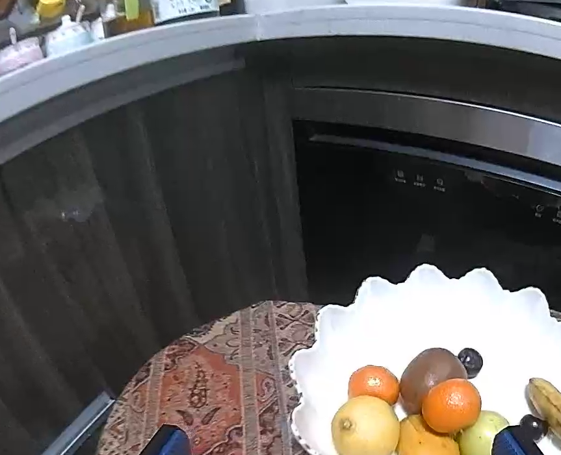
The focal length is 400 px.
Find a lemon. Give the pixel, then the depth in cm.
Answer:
[366, 430], 25.4 cm

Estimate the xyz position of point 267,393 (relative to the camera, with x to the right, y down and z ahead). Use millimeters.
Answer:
(-16, 163, 371)

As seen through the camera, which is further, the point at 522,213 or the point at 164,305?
the point at 164,305

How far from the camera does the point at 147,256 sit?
491 mm

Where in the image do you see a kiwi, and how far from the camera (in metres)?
(428, 375), 0.300 metres

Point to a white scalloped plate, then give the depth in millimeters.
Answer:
(411, 320), 386 millimeters

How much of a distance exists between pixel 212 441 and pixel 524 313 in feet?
1.11

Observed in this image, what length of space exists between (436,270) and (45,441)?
1.665ft

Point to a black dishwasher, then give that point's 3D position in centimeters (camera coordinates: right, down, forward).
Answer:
(476, 216), at (25.3, -2.3, 48.1)

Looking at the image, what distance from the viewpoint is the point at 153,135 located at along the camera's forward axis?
0.46 m

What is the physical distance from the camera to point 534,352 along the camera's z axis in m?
0.33

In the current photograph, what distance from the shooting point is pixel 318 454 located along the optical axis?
0.25 meters

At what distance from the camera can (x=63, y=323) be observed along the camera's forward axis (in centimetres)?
40.0

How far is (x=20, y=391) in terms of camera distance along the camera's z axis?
1.159 feet

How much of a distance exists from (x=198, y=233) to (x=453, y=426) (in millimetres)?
417

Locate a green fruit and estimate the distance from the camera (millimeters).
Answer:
(480,440), 246 millimeters

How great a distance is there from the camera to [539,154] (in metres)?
0.39

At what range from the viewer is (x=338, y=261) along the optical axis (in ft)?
2.20

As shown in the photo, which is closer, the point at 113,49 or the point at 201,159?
the point at 113,49

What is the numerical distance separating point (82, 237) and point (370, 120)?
0.38 m

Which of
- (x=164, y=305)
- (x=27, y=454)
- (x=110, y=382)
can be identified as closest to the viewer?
(x=27, y=454)

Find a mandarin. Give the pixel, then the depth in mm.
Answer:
(374,385), 307 mm

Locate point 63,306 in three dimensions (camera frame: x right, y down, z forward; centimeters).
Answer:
(-24.7, 7.4, 39.8)
